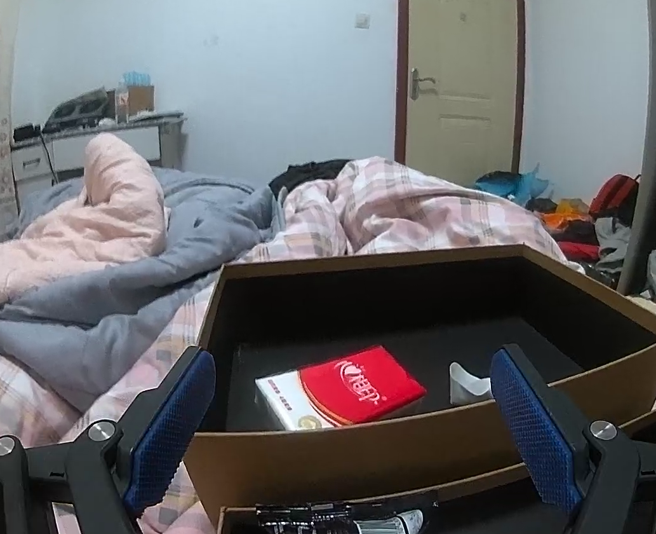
[request] Which one is more in the foreground, the spot at (579,46) or the pink blanket at (82,224)?
[reply] pink blanket at (82,224)
[request] So how far is the grey blanket at (94,306) from the door at (456,65)? (Unit: centimetres) Number only.
[reply] 234.8
[request] Relative to the camera, is the grey blanket at (94,306) farther off than the door at (456,65)? Return a boolean.
[reply] False
[request] Tell me if the red tissue pack at (348,386) is nearer to the camera than 56 centimeters. Return a boolean.
[reply] True
[request] Find the distance between the spot at (133,77) and the camera. (Unit: centimetres) Number only.
[reply] 161.4
